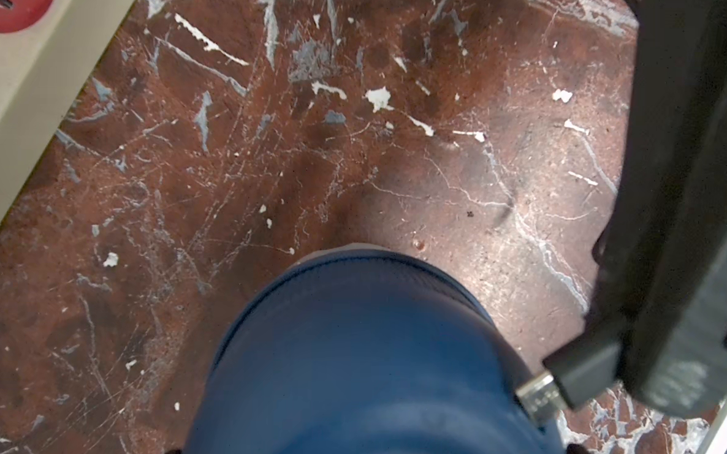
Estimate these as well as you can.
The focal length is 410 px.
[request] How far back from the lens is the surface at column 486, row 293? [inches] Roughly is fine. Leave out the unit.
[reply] 7
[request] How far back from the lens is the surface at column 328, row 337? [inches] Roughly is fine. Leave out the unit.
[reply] 3
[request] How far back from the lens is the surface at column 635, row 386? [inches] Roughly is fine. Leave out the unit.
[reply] 3
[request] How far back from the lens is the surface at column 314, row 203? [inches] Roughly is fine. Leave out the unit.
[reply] 7
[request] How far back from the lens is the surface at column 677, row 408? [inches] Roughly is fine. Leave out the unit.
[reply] 3
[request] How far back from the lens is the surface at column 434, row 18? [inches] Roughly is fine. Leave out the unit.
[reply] 7
